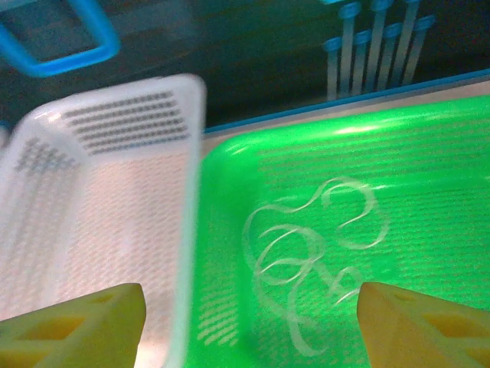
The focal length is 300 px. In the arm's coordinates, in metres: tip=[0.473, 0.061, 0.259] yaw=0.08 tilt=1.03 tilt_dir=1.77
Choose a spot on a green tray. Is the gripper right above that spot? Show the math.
Green tray: pixel (452, 146)
Going straight down, the gripper lands at: (298, 350)
Error right in the picture ≈ 0.181 m
Error up in the picture ≈ 0.181 m
Picture right, in the arm's axes = (cos(yaw), sin(yaw)) = (cos(0.08), sin(0.08)) = (0.997, 0.080)
Picture up, in the arm's axes = (-sin(yaw), cos(yaw)) = (-0.080, 0.997)
Move = error right × picture right + error up × picture up = 0.181 × (0.997, 0.080) + 0.181 × (-0.080, 0.997) = (0.166, 0.195) m
Target = tip + move = (0.473, 0.061) + (0.166, 0.195) = (0.639, 0.256) m
Length of the move = √(0.166² + 0.195²) = 0.256 m
Lined up (within 0.02 m)? 0.256 ≥ 0.02, so no
